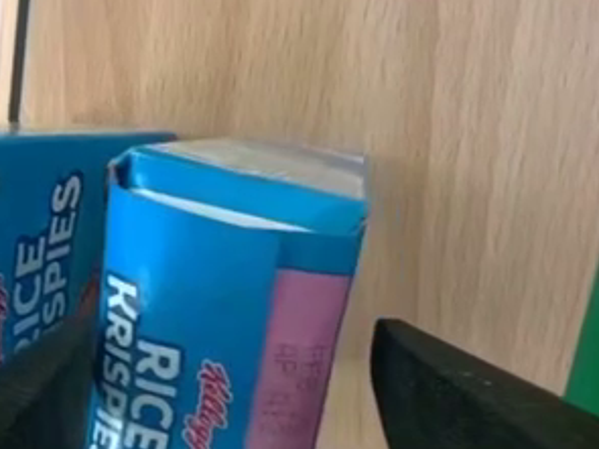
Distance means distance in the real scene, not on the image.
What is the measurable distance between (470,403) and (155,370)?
0.044 m

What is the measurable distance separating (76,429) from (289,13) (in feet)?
0.518

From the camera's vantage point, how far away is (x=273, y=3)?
0.212m

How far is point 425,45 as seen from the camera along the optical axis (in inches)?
8.23

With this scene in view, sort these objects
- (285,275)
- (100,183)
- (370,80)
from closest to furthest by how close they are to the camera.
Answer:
(285,275), (100,183), (370,80)

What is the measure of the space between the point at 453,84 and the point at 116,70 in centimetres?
10.9

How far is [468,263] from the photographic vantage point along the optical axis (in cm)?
21.7

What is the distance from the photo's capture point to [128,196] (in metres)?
0.093

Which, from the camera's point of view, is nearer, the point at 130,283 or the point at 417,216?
the point at 130,283

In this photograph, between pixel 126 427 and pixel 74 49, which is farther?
pixel 74 49

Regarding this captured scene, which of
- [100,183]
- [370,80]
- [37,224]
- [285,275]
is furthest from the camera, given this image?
[370,80]

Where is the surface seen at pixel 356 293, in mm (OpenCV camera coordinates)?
(17, 23, 222)

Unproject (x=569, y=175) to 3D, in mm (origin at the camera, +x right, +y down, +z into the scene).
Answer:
(77, -14, 210)

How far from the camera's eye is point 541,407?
3.16 inches

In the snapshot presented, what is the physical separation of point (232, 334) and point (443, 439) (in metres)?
0.031

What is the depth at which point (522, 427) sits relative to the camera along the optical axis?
0.074 metres

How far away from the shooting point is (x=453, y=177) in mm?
214

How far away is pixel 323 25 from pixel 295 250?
13.6 centimetres

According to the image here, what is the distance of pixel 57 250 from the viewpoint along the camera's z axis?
0.143 metres

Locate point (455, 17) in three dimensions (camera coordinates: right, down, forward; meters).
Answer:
(0.045, -0.061, 0.207)

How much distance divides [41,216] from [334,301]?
0.233 feet

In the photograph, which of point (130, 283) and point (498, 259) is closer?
point (130, 283)

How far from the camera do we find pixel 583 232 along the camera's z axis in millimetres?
212
